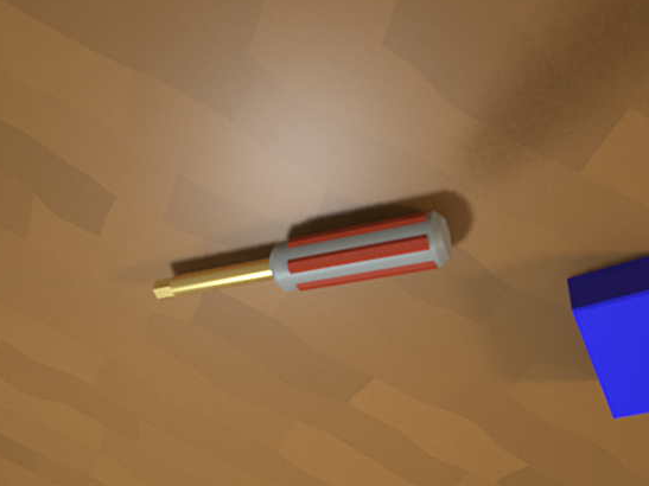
Question: Tell me how far into the scene the screwdriver @ 331,257 sits, measured from the camera. (Unit: centimeters) Round it.
Answer: 23 centimeters

Question: How far is the block @ 637,337 to the screwdriver @ 331,257, in centimeters? Round it.
Answer: 12 centimeters

Question: Do you think the spot at 146,232 or the block @ 637,337 is closer to the camera?
Answer: The block @ 637,337

Question: Estimate depth: the spot at 99,97. (Unit: centimeters) Round it.
Answer: 25 centimeters

Question: How much distance lies between the spot at 237,194 and the spot at 630,483, point to point, in centimeters? Round it.
Answer: 23 centimeters

